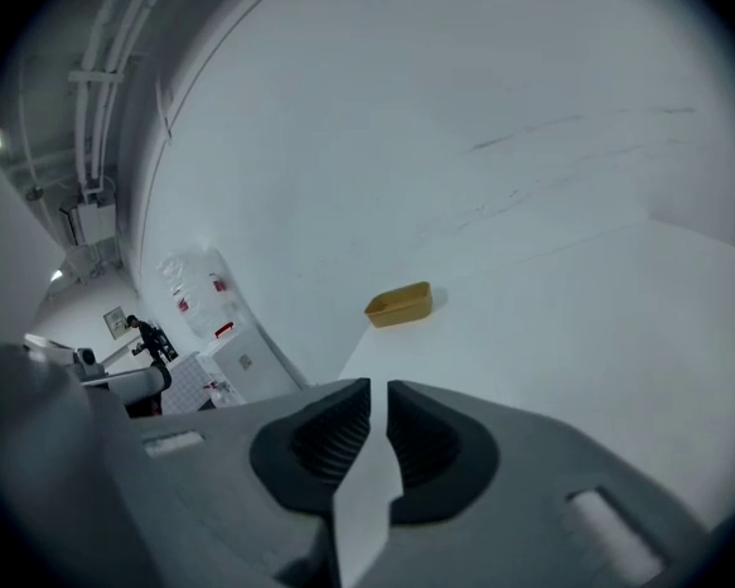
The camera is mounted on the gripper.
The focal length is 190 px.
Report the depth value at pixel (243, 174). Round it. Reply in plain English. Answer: The depth is 0.61 meters.
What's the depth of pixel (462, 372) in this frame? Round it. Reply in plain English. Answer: I'd say 0.25 meters.
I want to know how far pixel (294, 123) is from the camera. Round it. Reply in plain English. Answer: Pixel (294, 123) sits about 0.47 meters away.
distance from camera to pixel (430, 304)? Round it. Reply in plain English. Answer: Pixel (430, 304) sits about 0.43 meters away.
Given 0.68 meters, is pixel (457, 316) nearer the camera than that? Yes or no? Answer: yes
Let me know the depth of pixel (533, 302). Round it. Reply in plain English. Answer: It's 0.29 meters away.
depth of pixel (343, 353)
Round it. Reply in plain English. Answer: About 0.81 meters.
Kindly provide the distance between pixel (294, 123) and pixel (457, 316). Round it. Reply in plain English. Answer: It's about 0.75 meters.
